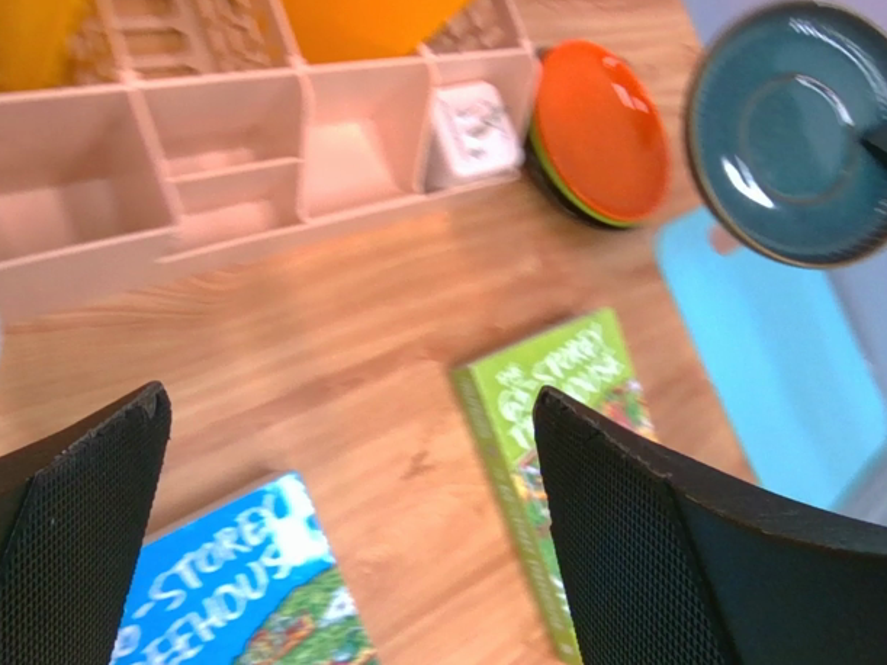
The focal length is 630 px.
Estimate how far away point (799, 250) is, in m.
0.321
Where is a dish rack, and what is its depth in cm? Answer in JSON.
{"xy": [212, 153], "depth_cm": 34.6}
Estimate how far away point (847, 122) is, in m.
0.324
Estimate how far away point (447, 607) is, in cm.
36.5
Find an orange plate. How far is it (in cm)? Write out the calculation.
Position in the image: (600, 121)
Edge pixels: (548, 52), (654, 210)
Size in the image = √((654 − 548)² + (210 − 52)²) = 190 px
Physical size ≈ 15.0 cm
Distance = focal length × physical size / size in the image = 630 × 15.0 / 190 = 49.7 cm
